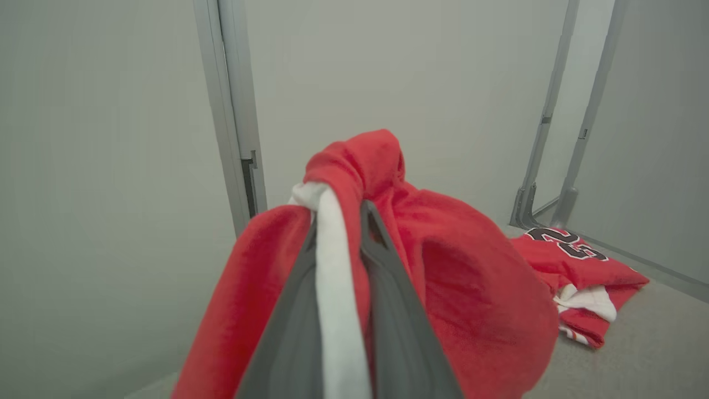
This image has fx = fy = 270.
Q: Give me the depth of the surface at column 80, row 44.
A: 30.6 cm
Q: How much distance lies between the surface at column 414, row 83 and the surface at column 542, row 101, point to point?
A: 57.7 cm
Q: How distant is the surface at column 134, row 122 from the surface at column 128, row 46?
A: 9.6 cm
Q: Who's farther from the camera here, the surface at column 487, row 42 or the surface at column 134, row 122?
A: the surface at column 487, row 42
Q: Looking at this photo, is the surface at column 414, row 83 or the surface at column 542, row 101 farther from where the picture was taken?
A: the surface at column 542, row 101
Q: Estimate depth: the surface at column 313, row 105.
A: 49.1 cm
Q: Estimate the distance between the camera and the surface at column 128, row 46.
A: 33.1 cm
